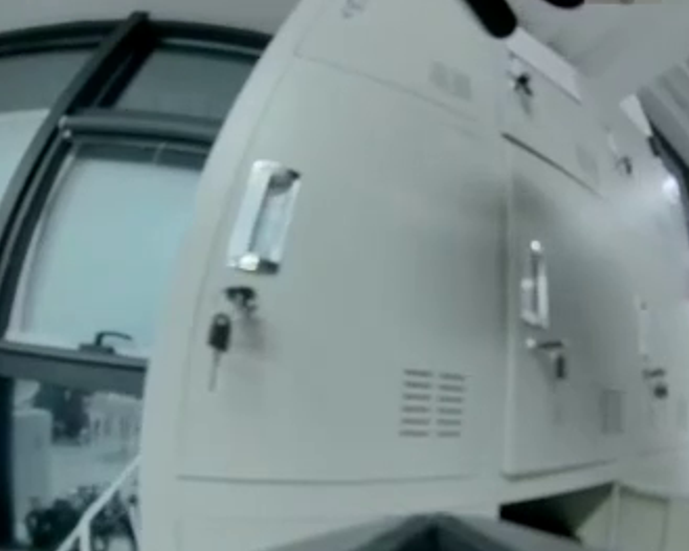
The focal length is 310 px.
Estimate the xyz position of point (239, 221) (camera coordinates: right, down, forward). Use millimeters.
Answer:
(-88, -47, 281)

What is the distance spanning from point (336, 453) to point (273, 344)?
3.91 inches

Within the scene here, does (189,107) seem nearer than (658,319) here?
No

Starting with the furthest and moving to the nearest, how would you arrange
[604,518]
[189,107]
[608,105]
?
[189,107] > [608,105] > [604,518]

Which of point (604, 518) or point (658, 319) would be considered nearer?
point (604, 518)

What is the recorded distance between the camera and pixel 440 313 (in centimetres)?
29.1

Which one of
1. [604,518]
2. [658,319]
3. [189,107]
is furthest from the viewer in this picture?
[189,107]

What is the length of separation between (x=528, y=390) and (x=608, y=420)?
0.544 feet

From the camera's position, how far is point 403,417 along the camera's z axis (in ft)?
0.809

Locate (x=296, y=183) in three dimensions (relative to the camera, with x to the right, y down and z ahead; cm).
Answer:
(-4.5, -8.5, 30.7)

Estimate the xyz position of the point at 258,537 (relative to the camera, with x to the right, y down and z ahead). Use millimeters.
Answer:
(-78, 189, 191)

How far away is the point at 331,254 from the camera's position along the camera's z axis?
0.946ft

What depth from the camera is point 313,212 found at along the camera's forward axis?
0.984 feet

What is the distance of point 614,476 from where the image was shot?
0.870 feet

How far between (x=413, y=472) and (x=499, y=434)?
0.101 metres

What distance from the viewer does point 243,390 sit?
232 mm

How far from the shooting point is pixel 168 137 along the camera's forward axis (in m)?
1.104

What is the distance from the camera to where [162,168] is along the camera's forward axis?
113.6 cm

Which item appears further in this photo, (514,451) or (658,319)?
(658,319)

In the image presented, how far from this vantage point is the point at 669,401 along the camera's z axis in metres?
0.342

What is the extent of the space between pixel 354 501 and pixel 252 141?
0.336m

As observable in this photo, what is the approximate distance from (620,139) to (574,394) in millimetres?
670

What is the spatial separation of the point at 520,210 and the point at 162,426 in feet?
1.420
